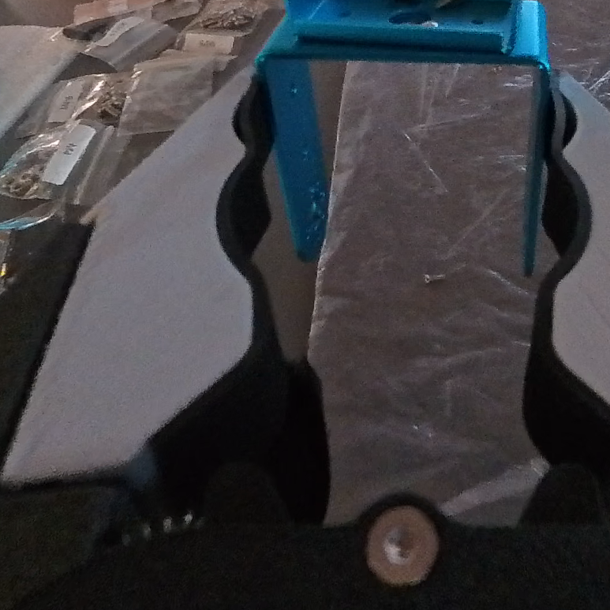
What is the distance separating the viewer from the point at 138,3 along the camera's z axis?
362mm

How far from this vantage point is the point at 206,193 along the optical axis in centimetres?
9.8

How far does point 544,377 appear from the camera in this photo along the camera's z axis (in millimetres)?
74

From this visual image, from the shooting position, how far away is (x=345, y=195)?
0.251m

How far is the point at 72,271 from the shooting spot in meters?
0.090
